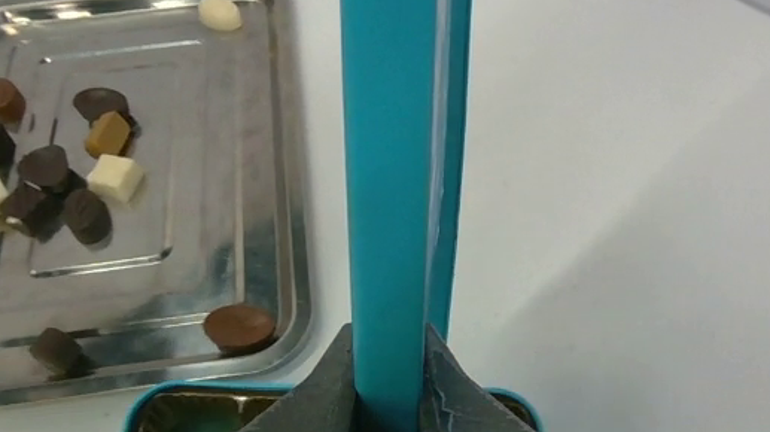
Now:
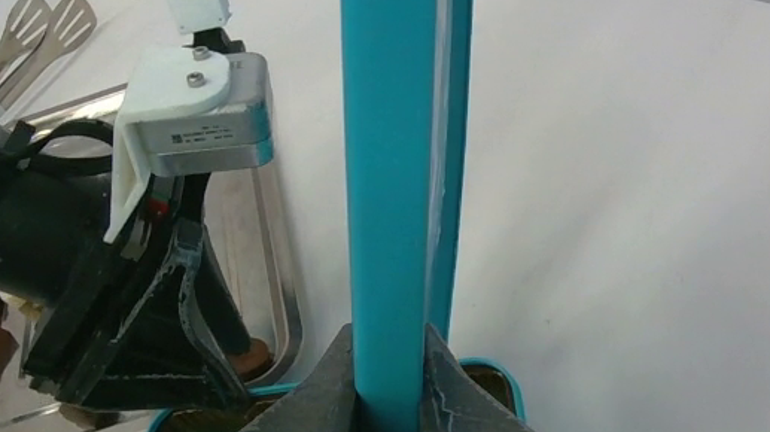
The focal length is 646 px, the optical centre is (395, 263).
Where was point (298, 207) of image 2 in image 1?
[320, 168]
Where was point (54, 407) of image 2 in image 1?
[21, 343]
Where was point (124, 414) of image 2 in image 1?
[100, 367]
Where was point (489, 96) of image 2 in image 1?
[540, 86]
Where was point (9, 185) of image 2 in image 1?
moved
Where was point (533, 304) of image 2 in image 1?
[560, 326]
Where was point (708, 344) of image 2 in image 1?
[732, 404]
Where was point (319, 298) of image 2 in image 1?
[331, 274]
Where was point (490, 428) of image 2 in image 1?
on the gripper
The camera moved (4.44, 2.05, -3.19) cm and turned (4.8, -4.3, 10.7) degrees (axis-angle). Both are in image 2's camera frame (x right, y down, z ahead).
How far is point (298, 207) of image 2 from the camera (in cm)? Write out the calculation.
Match in image 1: (320, 168)
Lens distortion: small
Corrected for the turn = (320, 168) rotated by (-4.8, 4.3, -10.7) degrees = (358, 234)
Shift in x = 358 - 298 = 60 px
Pixels from centre = 358 - 395 = -37 px
Depth = (focal length * move right - pixels from centre * move ahead) / shift = (646 * 4.44 - (-37) * (-3.19)) / 60 = (2868.24 - 118.03) / 60 = 2750.21 / 60 = 45.8 cm
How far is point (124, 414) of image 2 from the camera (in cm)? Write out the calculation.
Match in image 1: (100, 367)
Lens distortion: small
Corrected for the turn = (100, 367) rotated by (-4.8, 4.3, -10.7) degrees = (180, 468)
Shift in x = 180 - 124 = 56 px
Pixels from centre = 180 - 395 = -215 px
Depth = (focal length * move right - pixels from centre * move ahead) / shift = (646 * 4.44 - (-215) * (-3.19)) / 56 = (2868.24 - 685.85) / 56 = 2182.39 / 56 = 39.0 cm
